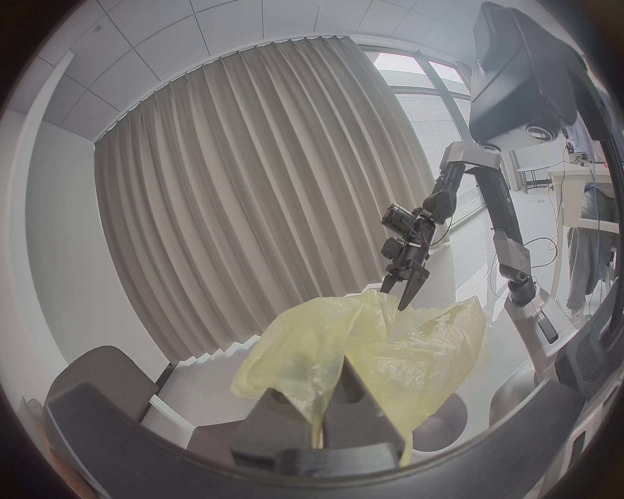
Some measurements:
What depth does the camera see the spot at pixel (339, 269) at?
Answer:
~152.7 centimeters.
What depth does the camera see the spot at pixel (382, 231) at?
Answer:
~142.0 centimeters.
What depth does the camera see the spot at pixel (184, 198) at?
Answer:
~116.1 centimeters.
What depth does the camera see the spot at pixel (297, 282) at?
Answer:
~143.4 centimeters.
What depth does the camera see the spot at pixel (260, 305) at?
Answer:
~142.7 centimeters.
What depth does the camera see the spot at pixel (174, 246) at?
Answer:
~119.6 centimeters.
